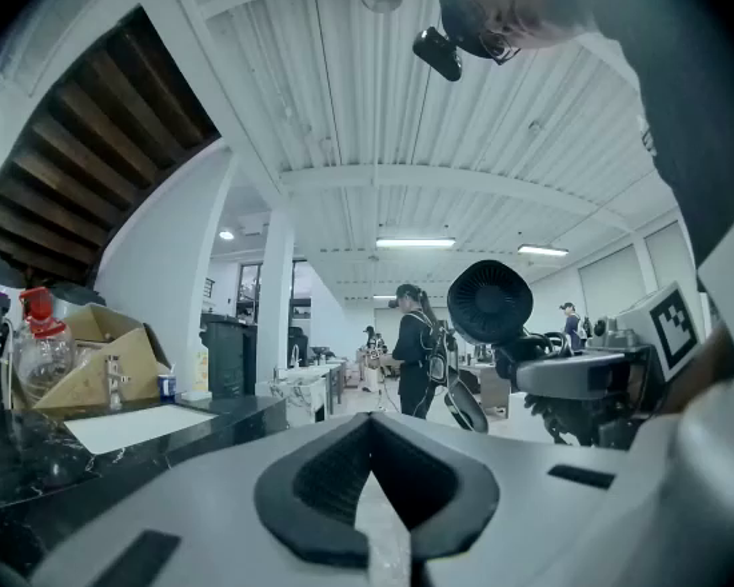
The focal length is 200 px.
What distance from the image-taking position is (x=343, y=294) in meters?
4.379

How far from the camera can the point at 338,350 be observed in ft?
14.031

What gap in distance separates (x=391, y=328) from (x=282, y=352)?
9.423ft

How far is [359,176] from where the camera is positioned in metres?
1.929

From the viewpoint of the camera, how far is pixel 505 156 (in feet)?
5.437

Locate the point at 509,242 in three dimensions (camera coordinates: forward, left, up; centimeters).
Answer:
(334.9, -269.4, 101.4)

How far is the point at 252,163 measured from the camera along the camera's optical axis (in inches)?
59.03

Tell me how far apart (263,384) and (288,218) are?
5.870 ft

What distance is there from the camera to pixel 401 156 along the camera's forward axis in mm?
1833

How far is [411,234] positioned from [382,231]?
0.510 metres

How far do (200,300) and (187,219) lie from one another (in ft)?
2.252

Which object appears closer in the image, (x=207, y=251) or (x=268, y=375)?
(x=207, y=251)

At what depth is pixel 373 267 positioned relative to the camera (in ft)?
13.361

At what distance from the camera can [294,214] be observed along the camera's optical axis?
2321 millimetres

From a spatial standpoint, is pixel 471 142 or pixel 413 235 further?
pixel 413 235

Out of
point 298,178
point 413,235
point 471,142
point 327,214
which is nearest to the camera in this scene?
point 471,142

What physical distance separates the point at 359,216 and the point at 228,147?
1823 millimetres

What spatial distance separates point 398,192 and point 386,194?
0.149 metres

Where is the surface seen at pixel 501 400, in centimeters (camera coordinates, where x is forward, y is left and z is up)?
(233.8, -193.4, -151.0)

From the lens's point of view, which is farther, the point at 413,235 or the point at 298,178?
the point at 413,235

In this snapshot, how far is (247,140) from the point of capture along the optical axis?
1272mm

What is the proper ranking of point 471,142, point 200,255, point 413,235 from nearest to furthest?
point 200,255 < point 471,142 < point 413,235

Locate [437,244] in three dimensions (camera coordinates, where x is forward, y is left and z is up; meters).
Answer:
(2.841, -1.022, 0.722)
